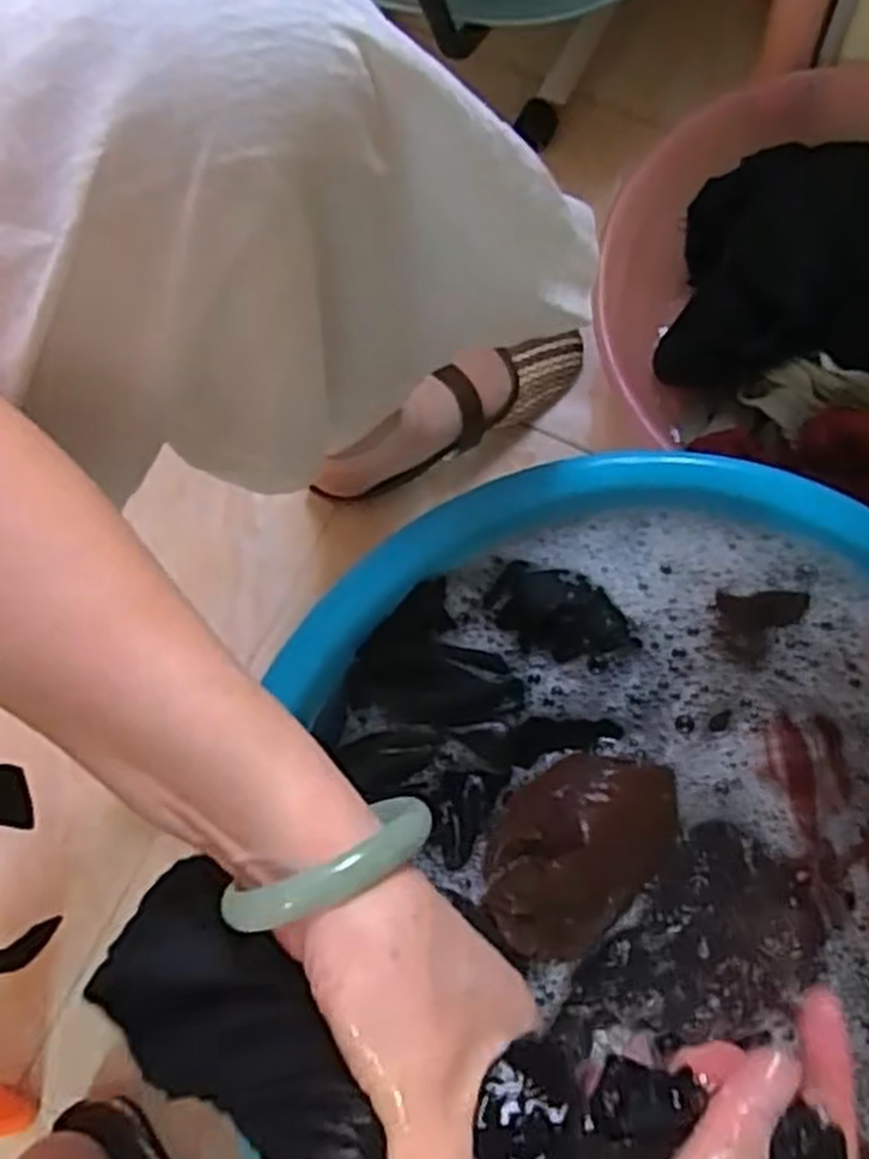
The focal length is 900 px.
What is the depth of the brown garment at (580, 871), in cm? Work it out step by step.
Edge pixels: (572, 753), (571, 963)
Real size ≈ 11.9 cm
Size in the image = √((572 - 571)² + (963 - 753)²) = 210 px
Distance = focal length · real size / size in the image = 900 · 11.9 / 210 = 51.0 cm
